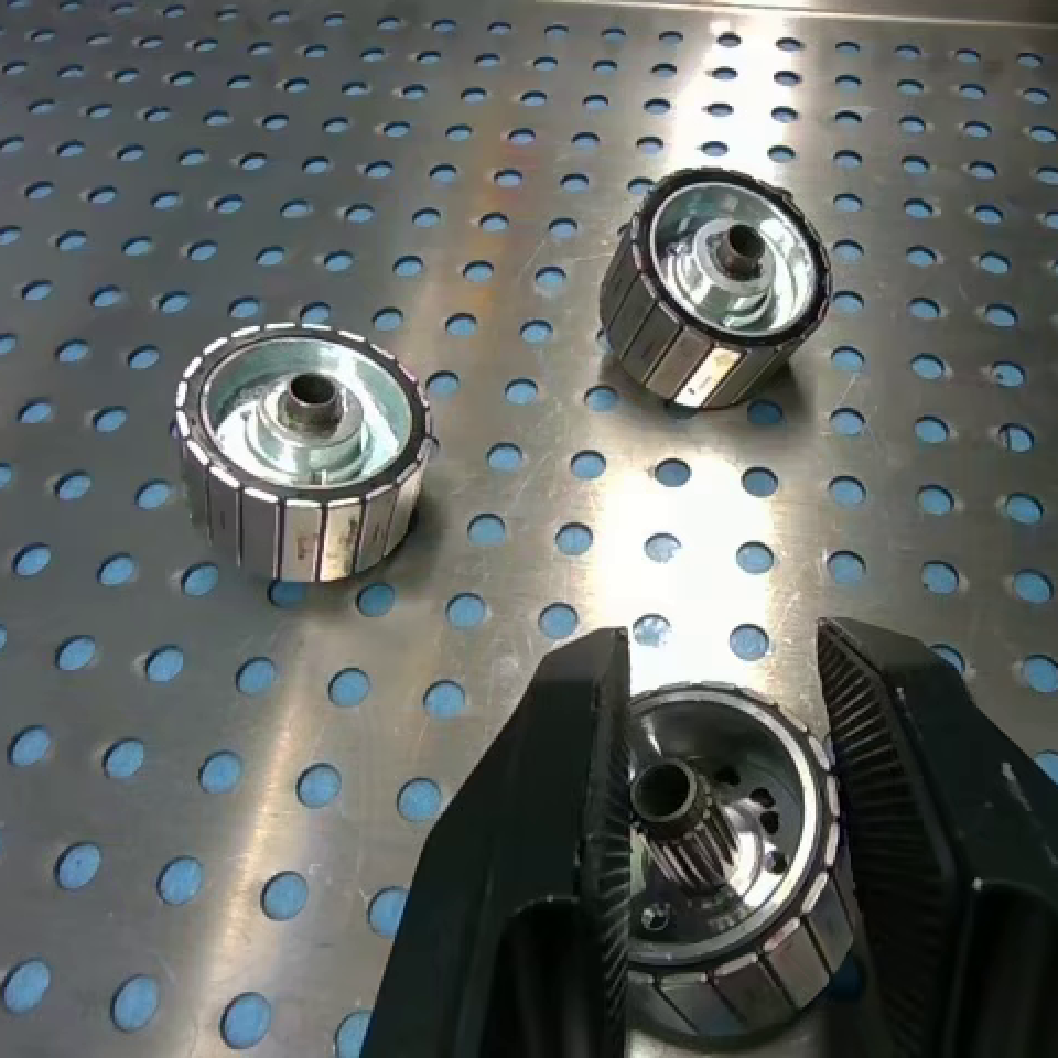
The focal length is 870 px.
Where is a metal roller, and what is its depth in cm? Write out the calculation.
Location: (300, 419)
Edges: (303, 325), (303, 580)
Span in the image = 580 - 325 = 255 px
Actual span: about 4.1 cm
Distance from the camera = focal length * actual span / span in the image = 870 * 4.1 / 255 = 14.0 cm
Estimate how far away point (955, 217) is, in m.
0.198
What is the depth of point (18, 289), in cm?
17.7
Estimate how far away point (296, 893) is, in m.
0.122
